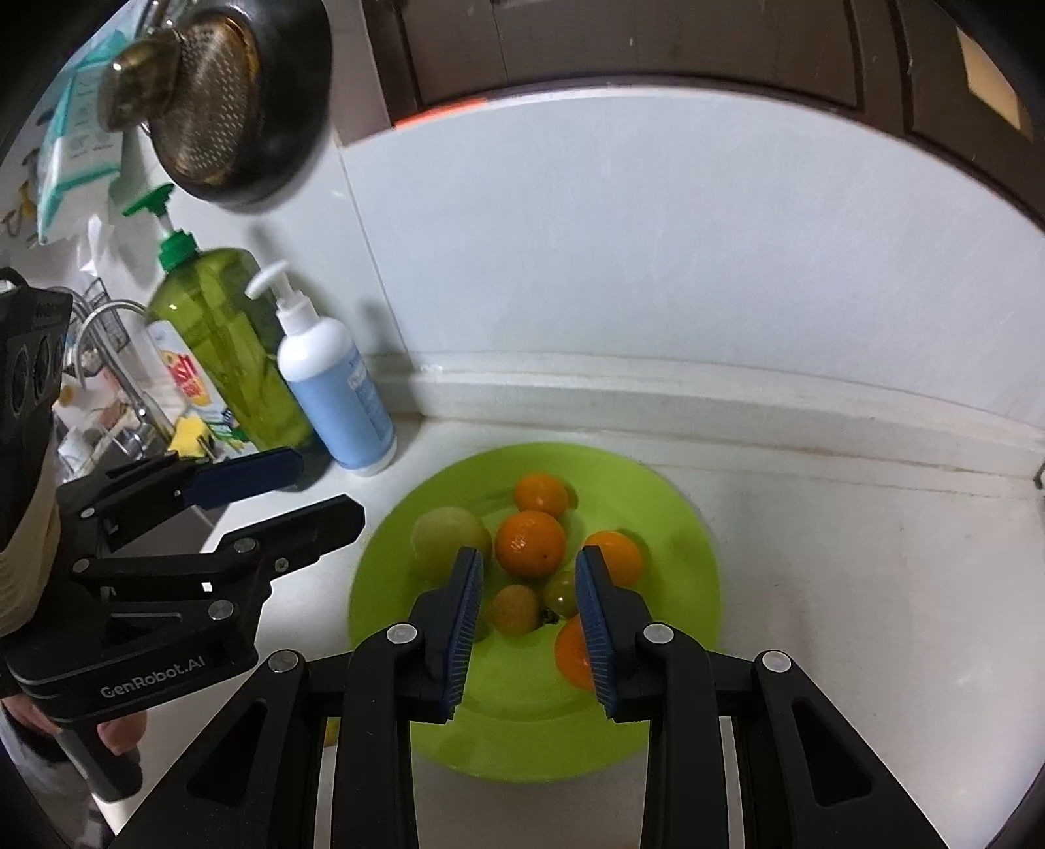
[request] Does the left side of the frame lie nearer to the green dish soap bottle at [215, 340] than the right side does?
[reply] yes
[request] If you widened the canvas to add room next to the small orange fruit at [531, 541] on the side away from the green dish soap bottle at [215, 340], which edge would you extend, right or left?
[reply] right
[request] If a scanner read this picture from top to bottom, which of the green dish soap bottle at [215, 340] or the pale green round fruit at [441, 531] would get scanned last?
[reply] the pale green round fruit
